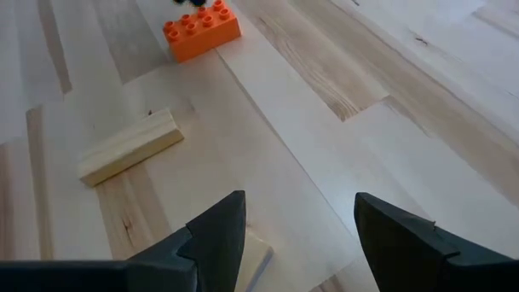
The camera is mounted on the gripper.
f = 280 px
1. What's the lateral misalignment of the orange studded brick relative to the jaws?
7.6 centimetres to the left
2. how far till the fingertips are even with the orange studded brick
Approx. 16.9 centimetres
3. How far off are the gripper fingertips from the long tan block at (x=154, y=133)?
Approx. 13.6 centimetres
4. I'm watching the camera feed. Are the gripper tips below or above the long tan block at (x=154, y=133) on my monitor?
Below
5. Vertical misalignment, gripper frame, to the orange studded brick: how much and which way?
7.4 centimetres up
